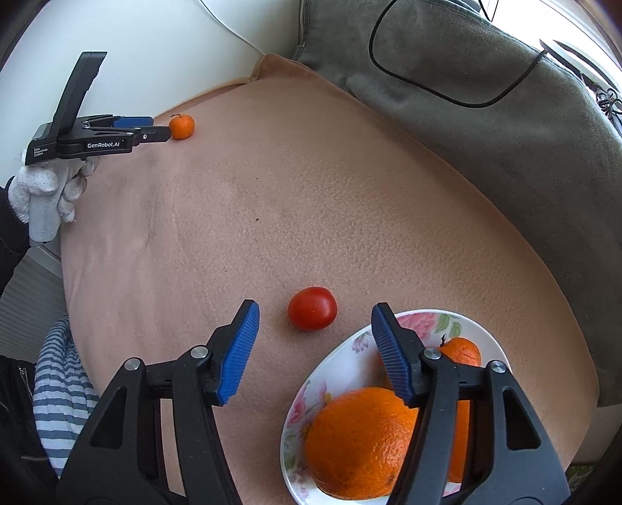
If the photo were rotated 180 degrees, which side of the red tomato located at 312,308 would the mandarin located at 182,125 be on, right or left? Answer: Right
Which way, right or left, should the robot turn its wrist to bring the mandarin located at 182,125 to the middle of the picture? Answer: Left
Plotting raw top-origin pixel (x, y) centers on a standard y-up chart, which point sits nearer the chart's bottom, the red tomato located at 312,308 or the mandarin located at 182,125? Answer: The mandarin
